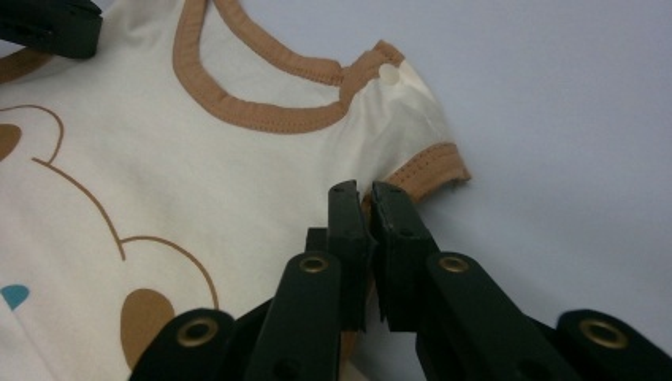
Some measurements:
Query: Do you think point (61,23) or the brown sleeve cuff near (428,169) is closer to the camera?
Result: brown sleeve cuff near (428,169)
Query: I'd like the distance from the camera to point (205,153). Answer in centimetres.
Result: 13.2
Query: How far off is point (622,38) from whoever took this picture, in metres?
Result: 0.144
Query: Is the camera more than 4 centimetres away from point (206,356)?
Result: yes
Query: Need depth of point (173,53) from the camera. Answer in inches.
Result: 6.7
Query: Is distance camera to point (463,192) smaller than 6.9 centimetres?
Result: no
